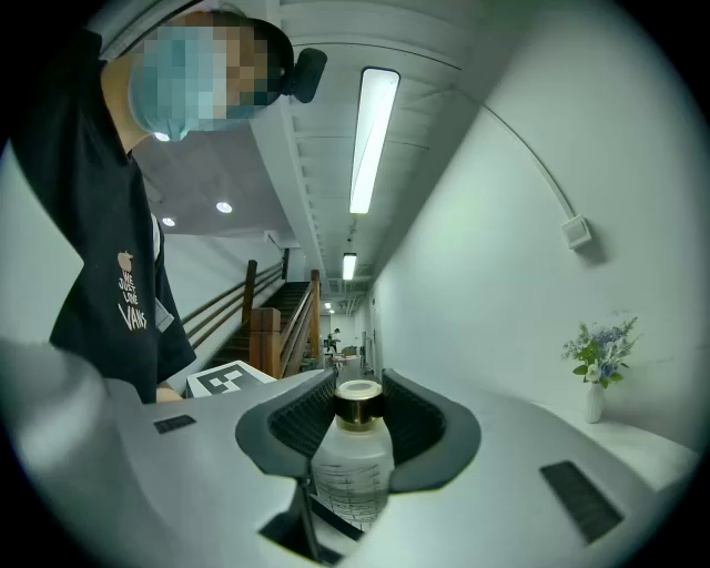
Comparing the spot at pixel <261, 141> with the gold-banded cap located at <357, 405>, the nearer to the camera is the gold-banded cap located at <357, 405>.
As far as I can tell, the ceiling strip light located at <372, 139> is 0.97 m from the camera.
The estimated depth of the wooden staircase located at <272, 322> from the camera is 1.08 m.
Looking through the camera, the spot at pixel <305, 312> is about 2.69 m away.
The depth of the spot at pixel <318, 276> minus the depth of the spot at pixel <449, 328> comes out to 2.90 m.
In this image, the depth of the spot at pixel <433, 368> is roughly 1.39 m.
As far as I can tell, the spot at pixel <284, 353> is 1.59 m from the camera.
Relative to the camera, the spot at pixel <330, 330> sits at a depth of 4.87 m.
